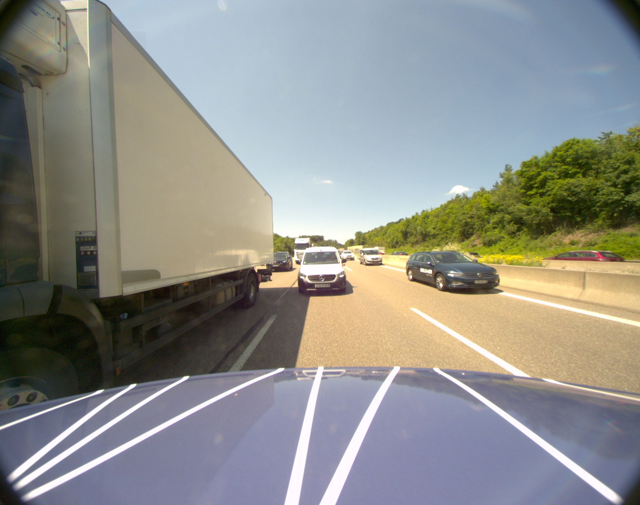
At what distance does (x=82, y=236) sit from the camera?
2.07m

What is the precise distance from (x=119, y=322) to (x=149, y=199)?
1503 millimetres

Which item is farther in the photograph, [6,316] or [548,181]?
[548,181]

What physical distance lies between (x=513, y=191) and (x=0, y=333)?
56.7m

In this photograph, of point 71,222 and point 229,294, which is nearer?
point 71,222

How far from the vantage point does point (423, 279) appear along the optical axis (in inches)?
371

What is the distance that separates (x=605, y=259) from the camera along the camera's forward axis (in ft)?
47.5

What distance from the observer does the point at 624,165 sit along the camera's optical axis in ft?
90.4

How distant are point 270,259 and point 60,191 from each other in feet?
22.7

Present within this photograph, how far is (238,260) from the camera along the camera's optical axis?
5495 mm

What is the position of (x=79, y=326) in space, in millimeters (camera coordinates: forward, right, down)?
(1915, -2062, 609)

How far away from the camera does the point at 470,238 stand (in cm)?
5593

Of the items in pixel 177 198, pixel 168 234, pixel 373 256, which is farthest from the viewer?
pixel 373 256

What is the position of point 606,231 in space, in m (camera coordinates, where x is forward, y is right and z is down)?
(28.69, 36.36, -2.98)

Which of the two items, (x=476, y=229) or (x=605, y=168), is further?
(x=476, y=229)

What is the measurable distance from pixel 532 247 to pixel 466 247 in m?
17.5

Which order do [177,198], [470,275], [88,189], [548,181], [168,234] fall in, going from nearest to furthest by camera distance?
[88,189]
[168,234]
[177,198]
[470,275]
[548,181]

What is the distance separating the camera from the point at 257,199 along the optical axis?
7.37 metres

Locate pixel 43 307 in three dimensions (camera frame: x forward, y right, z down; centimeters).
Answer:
(188, -232, 43)

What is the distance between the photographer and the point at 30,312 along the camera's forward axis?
160 centimetres

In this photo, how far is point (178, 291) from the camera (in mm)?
3173

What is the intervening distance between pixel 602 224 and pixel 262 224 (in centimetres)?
4516

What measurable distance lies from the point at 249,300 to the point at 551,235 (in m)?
47.1
